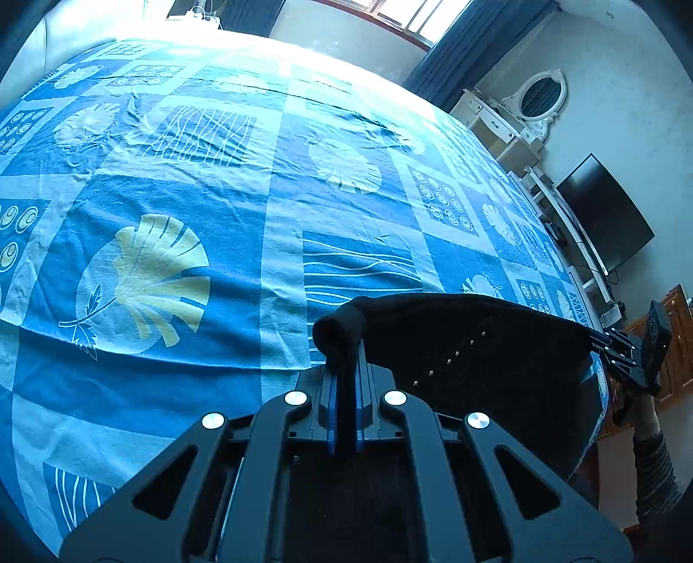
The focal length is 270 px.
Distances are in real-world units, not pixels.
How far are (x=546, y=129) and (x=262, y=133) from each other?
2.84 metres

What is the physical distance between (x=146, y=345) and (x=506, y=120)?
125.44 inches

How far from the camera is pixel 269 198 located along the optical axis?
0.28 meters

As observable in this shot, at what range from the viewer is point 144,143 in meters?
0.23

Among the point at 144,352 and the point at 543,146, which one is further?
the point at 543,146

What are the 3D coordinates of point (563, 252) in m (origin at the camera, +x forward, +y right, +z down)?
(1.525, 1.652, -0.204)

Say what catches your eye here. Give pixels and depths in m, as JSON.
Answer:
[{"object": "bedspread", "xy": [173, 181], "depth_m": 0.231}]

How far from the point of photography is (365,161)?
427 millimetres

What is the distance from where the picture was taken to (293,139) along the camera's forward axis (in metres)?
0.37

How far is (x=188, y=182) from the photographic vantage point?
0.24 metres

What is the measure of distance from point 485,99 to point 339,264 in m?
3.31

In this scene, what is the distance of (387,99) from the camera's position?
0.80m

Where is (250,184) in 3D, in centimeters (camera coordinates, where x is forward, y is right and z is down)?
(27.8, -10.9, -10.8)

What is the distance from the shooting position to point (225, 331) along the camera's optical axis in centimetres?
18.6

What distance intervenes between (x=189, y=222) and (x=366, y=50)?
118.04 inches

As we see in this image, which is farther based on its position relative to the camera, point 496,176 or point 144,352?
point 496,176

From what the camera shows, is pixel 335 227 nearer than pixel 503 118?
Yes

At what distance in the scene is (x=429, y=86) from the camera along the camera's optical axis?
2302mm
